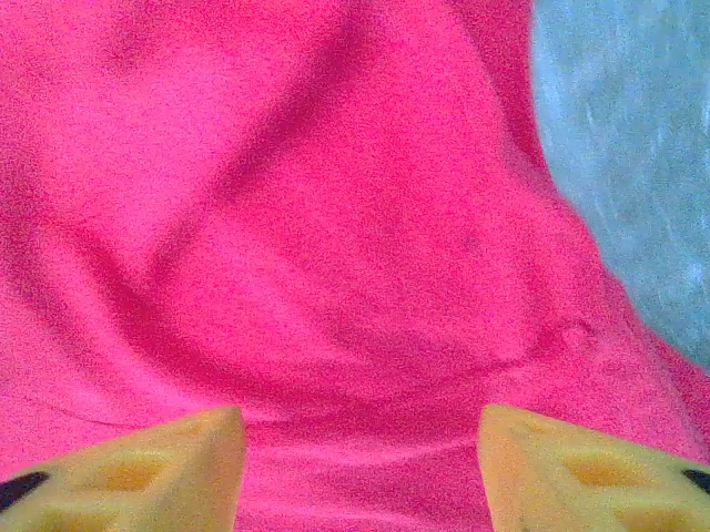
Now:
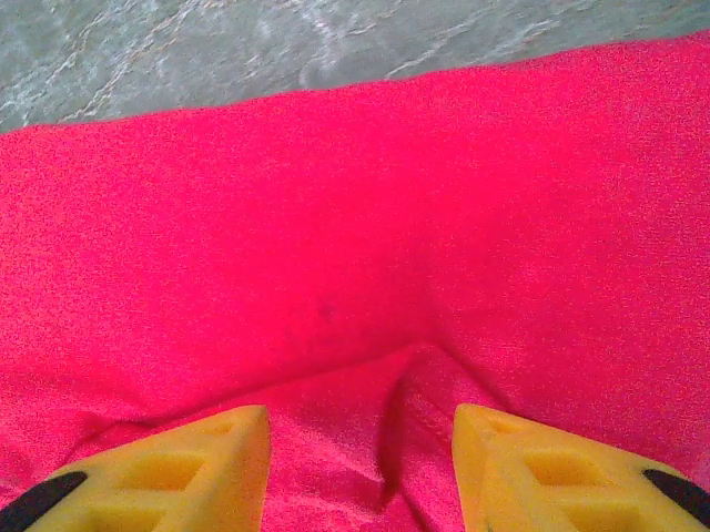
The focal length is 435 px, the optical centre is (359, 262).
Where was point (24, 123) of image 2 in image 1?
out of view
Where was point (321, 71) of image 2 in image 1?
out of view
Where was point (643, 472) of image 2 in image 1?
on the gripper
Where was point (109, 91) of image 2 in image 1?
out of view
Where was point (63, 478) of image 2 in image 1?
on the gripper
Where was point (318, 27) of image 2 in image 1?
out of view
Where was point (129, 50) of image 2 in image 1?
out of view
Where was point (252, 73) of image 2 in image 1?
out of view
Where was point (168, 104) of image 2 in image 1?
out of view
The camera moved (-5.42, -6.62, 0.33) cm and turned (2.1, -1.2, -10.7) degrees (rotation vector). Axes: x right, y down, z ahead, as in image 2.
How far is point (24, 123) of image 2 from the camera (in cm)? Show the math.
Match in image 1: out of view, so can't triangulate
Estimated depth ≈ 16.2 cm
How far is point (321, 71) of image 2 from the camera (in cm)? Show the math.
Match in image 1: out of view, so can't triangulate
Estimated depth ≈ 13.8 cm
